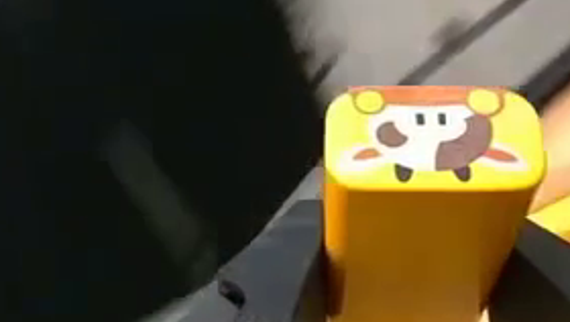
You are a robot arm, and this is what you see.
Input: Is the spot at [381, 247] less than 4.3 cm out from the lens? Write 1 for yes and 0 for no.
Output: 0
Input: How far away from the viewer does the yellow block near [414, 267] sit?
Output: 8.7 cm
Input: Give me the range from the camera to the spot at [542, 233].
Output: 9.3 cm
